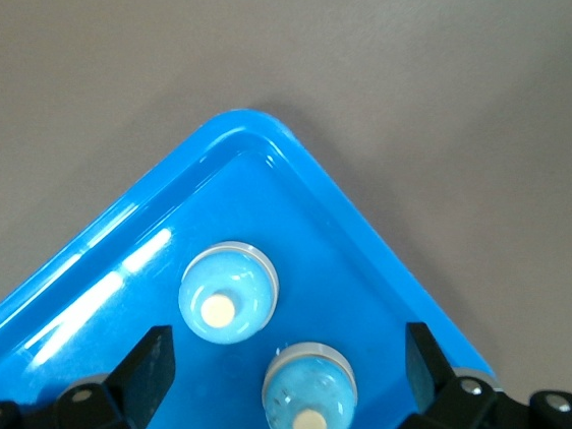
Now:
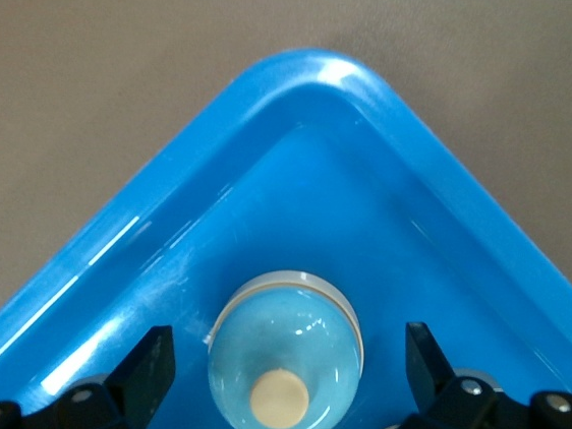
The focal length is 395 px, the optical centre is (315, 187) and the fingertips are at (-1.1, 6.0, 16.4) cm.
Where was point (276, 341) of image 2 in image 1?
[221, 280]
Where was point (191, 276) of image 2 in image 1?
[174, 240]
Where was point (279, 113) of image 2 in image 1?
[229, 145]
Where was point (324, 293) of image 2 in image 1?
[255, 256]
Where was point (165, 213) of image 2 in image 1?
[157, 202]
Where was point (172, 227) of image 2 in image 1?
[162, 210]
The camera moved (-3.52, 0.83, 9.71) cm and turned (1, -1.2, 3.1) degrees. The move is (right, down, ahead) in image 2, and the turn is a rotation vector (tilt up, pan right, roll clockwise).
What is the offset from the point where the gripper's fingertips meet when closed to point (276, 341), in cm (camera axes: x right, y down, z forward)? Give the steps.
Same point in image 1: (221, 280)
Lens distortion: small
With the camera's turn undone = (221, 280) rotated by (-1, 1.2, -3.1) degrees = (235, 292)
Parallax in y = 292 - 341 = -49 px
Pixels from centre = 292 - 187 = 105 px
Depth = (focal length * move down - pixels from centre * move ahead) / parallax = (395 * 0.83 - 105 * 9.71) / (-49) = (327.85 - 1019.55) / (-49) = -691.7 / (-49) = 14.1 cm
Right of the camera = (x - centre x) * depth / focal length = (276 - 315) * 14.1 / 395 = -1.4 cm
Down from the camera = (y - centre y) * depth / focal length = (341 - 187) * 14.1 / 395 = 5.5 cm
From the fingertips = (right, down, depth) - fingertips = (-1.4, 5.5, 14.1) - (-1.1, 6.0, 16.4) = (-0.3, -0.5, -2.3) cm
If I closed now, would that point be between the fingertips? yes
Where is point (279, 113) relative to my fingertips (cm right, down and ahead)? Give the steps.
Same point in image 1: (229, 145)
Lens distortion: small
With the camera's turn undone = (229, 145) rotated by (-1, 1.2, -3.1) degrees = (236, 157)
Parallax in y = 157 - 113 = 44 px
Pixels from centre = 157 - 187 = -30 px
Depth = (focal length * move down - pixels from centre * move ahead) / parallax = (395 * 0.83 - (-30) * 9.71) / 44 = (327.85 - (-291.3)) / 44 = 619.15 / 44 = 14.1 cm
Right of the camera = (x - centre x) * depth / focal length = (279 - 315) * 14.1 / 395 = -1.3 cm
Down from the camera = (y - centre y) * depth / focal length = (113 - 187) * 14.1 / 395 = -2.6 cm
From the fingertips = (right, down, depth) - fingertips = (-1.3, -2.6, 14.1) - (-1.1, 6.0, 16.4) = (-0.2, -8.6, -2.3) cm
If I closed now, would that point be between the fingertips? no
